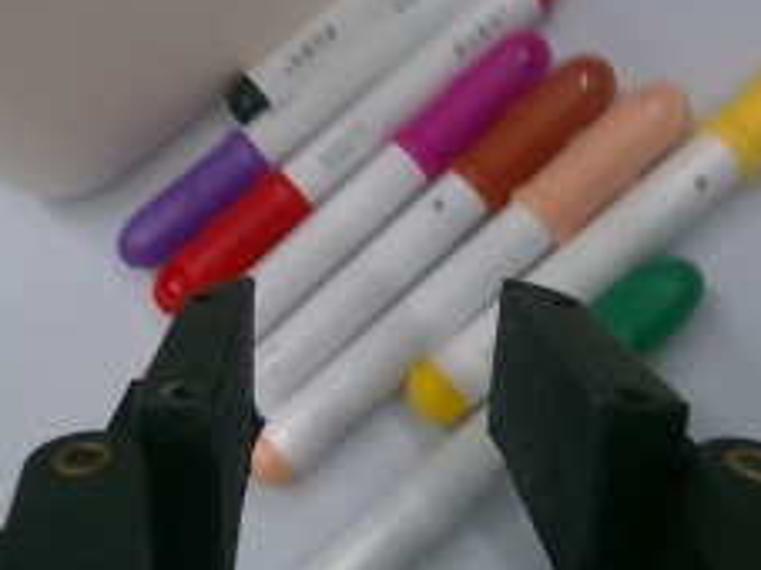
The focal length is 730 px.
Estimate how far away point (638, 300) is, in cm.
15.4
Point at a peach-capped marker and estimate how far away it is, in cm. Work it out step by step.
Position in the image: (605, 159)
Edges: (447, 260), (485, 303)
Size in the image = √((485 − 447)² + (303 − 260)²) = 57 px
Real size ≈ 1.3 cm
Distance from the camera = focal length × real size ÷ size in the image = 730 × 1.3 ÷ 57 = 16.6 cm
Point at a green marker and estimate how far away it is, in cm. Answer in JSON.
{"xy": [648, 303], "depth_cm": 15.3}
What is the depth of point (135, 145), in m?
0.20
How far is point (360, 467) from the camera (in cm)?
17.2
